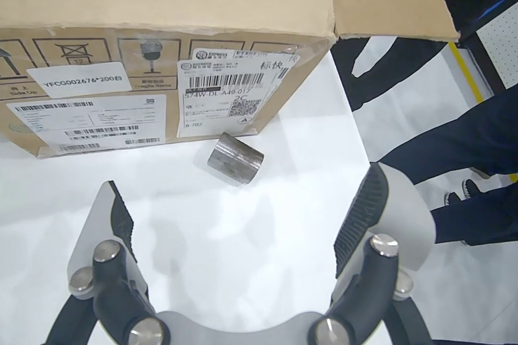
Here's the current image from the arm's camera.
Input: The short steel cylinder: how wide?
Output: 4.8 centimetres
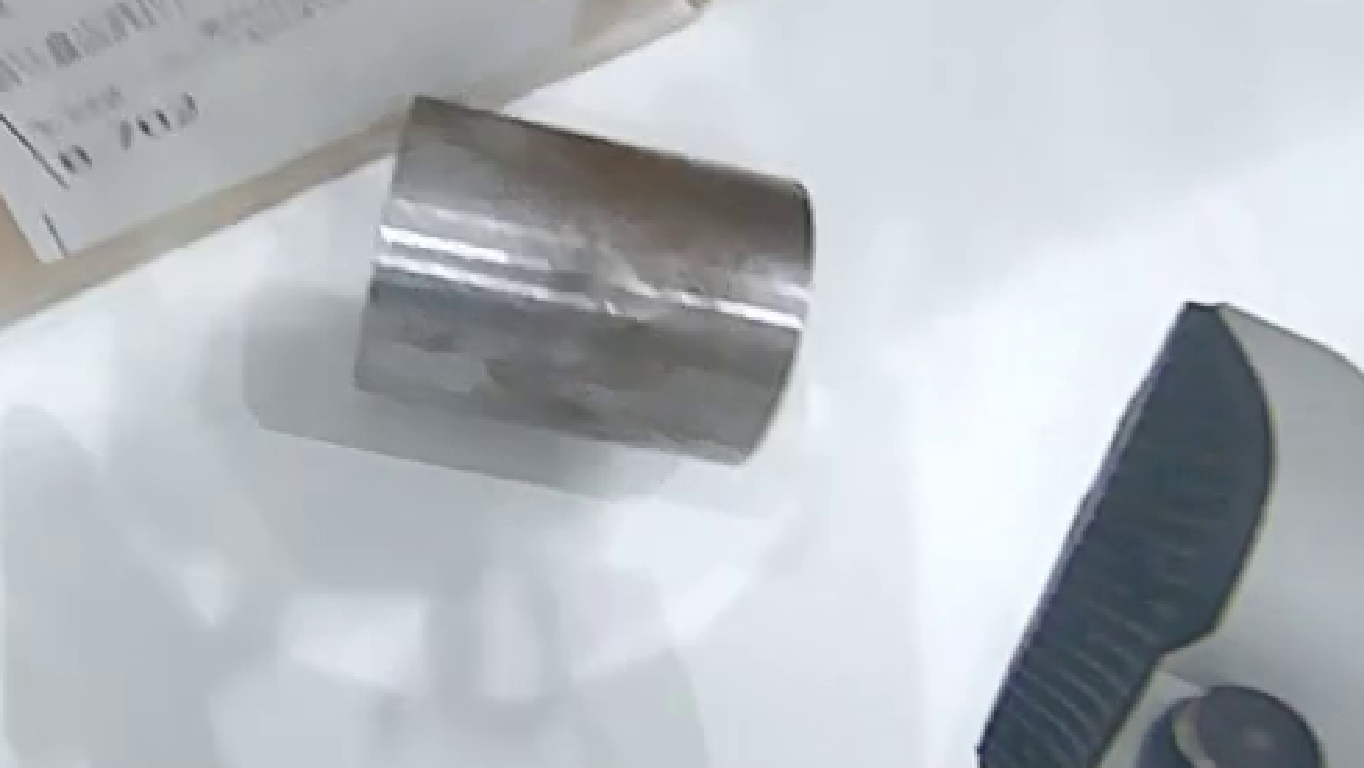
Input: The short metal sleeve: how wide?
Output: 4.9 centimetres
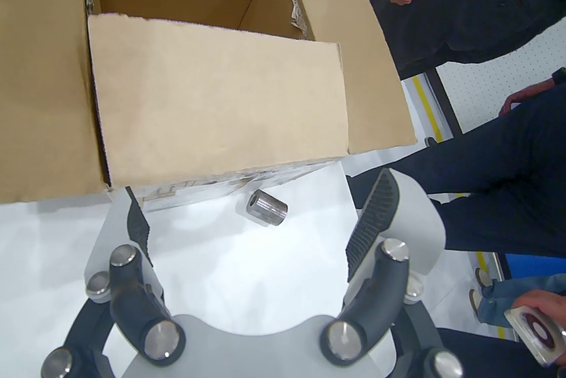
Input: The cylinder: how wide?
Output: 3.6 centimetres
